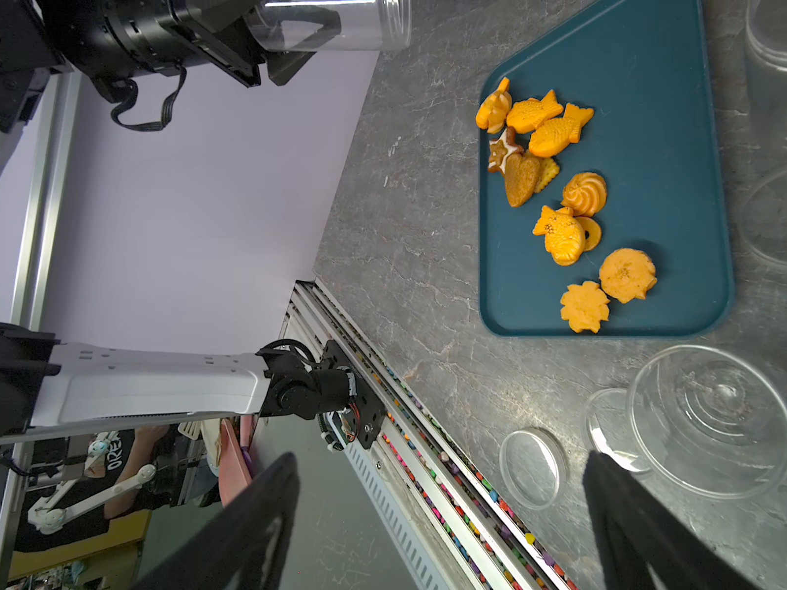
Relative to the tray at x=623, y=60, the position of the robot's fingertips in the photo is lower.
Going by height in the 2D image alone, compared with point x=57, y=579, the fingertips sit higher.
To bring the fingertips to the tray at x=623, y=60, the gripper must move 16.9 centimetres right, 12.7 centimetres up and 30.8 centimetres forward.
